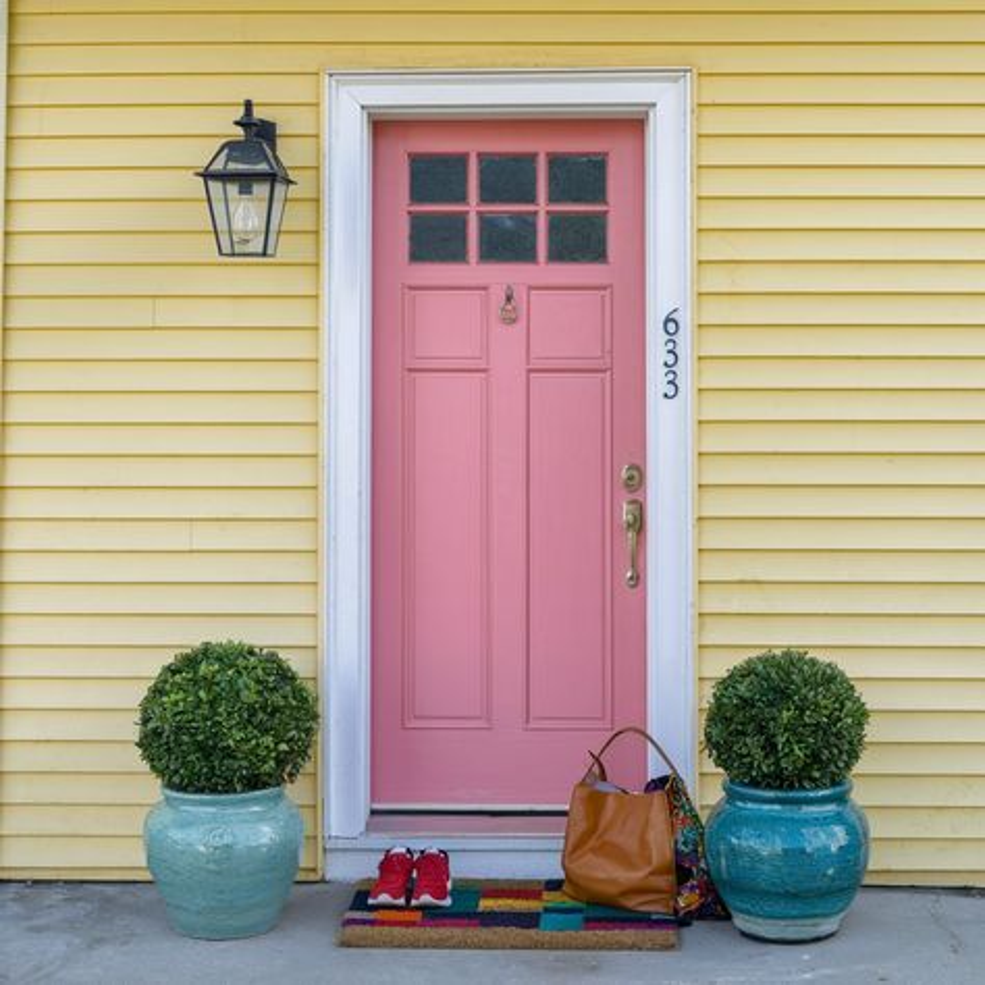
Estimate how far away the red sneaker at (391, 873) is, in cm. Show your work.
Edges: (398, 847), (386, 906)
Real span parallel to the image plane ≈ 17.4 cm
Span in the image = √((398 − 386)² + (906 − 847)²) = 60 px
Focal length ≈ 1660 px
Depth = focal length × real span ÷ span in the image = 1660 × 17.4 ÷ 60 = 481.4 cm
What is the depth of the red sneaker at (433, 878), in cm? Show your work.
Edges: (430, 848), (430, 907)
Real span parallel to the image plane ≈ 16.6 cm
Span in the image = 907 − 848 = 59 px
Depth = focal length × real span ÷ span in the image = 1660 × 16.6 ÷ 59 = 467.1 cm
